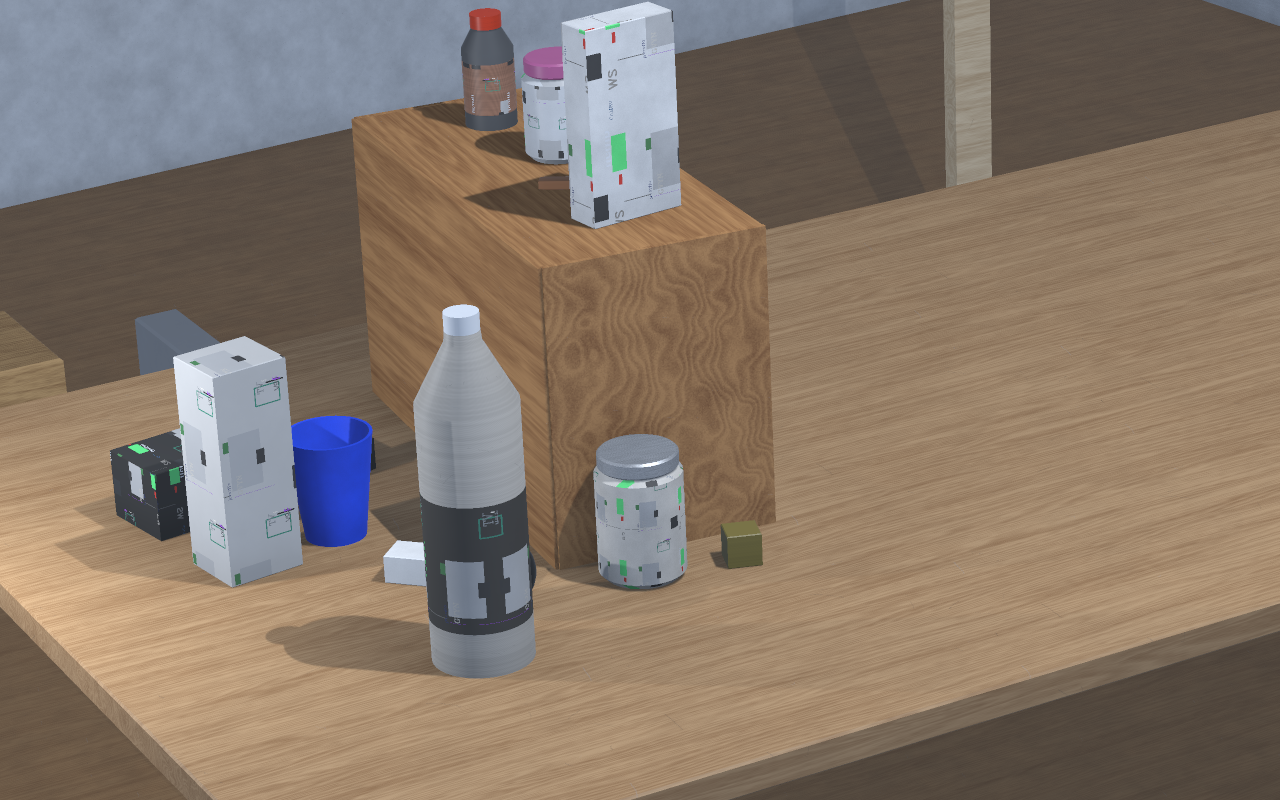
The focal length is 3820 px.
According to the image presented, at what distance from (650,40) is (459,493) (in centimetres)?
46.9

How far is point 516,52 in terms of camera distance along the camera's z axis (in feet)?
24.43

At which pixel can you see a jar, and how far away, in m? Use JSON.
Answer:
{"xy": [640, 511], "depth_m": 3.293}

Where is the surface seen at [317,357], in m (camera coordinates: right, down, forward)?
(-0.327, -0.043, 3.875)

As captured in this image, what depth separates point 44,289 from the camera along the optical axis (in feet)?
21.49

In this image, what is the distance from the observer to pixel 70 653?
3.26m

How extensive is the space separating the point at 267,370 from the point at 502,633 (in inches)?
13.44

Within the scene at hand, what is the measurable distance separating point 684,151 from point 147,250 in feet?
3.40

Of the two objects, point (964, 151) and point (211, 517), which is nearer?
point (211, 517)

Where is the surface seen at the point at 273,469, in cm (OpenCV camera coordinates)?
(-32.3, 6.1, 335.8)

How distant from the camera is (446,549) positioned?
3.14 metres

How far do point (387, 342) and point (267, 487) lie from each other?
0.38 metres

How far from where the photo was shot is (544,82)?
3490 millimetres

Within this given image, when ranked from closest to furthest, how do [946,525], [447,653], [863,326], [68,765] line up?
[447,653] → [946,525] → [863,326] → [68,765]

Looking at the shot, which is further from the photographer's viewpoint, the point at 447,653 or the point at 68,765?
the point at 68,765

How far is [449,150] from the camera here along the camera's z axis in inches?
140.66

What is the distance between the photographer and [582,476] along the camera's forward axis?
3.35 metres

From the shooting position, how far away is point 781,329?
12.758 ft
